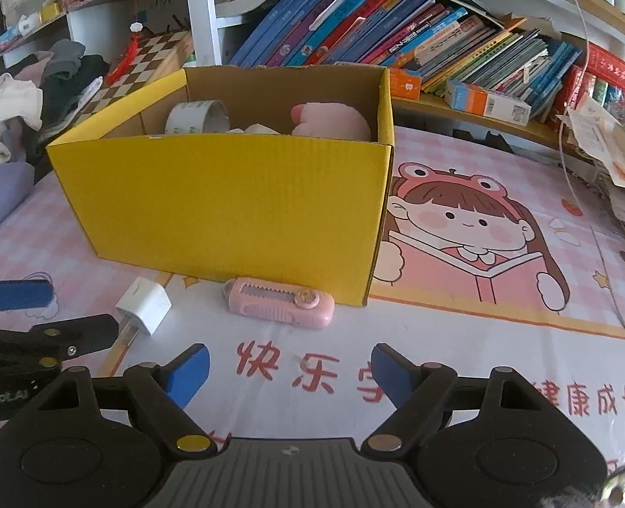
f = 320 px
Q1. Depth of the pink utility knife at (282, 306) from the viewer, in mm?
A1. Its depth is about 204 mm.

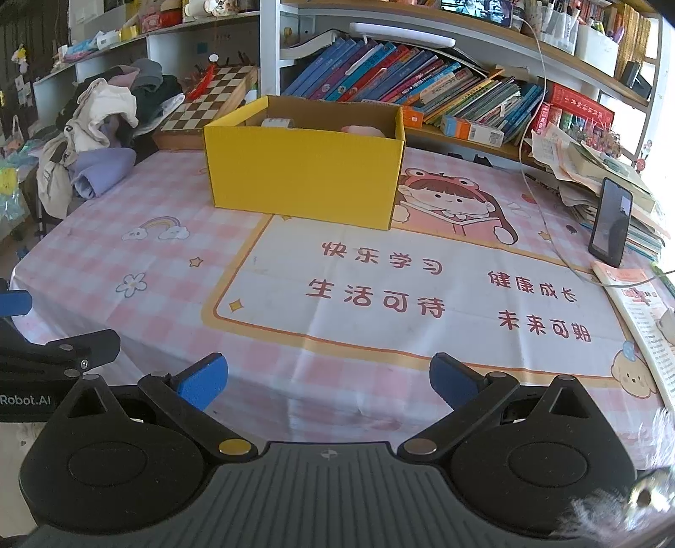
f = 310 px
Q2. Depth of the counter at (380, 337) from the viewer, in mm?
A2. Its depth is about 267 mm.

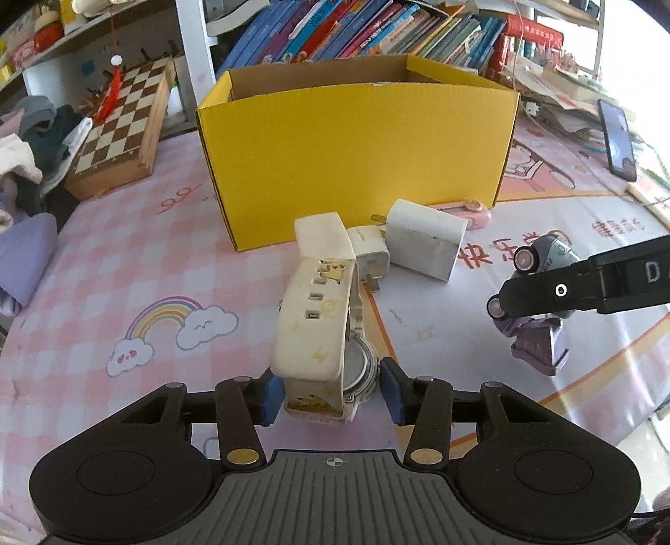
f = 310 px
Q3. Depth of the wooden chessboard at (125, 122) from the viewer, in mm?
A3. Its depth is about 341 mm.

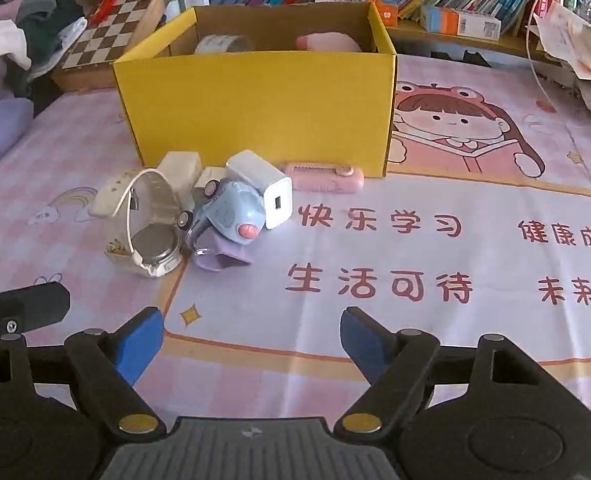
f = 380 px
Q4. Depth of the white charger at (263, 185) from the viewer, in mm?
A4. Its depth is about 272 mm.

